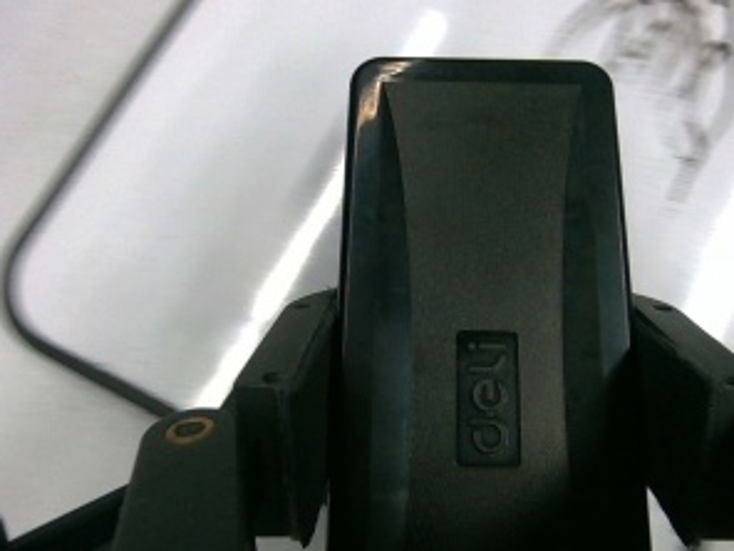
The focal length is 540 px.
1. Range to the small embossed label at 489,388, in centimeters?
Estimated at 7.7 cm.
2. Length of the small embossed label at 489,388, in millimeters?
close to 19 mm
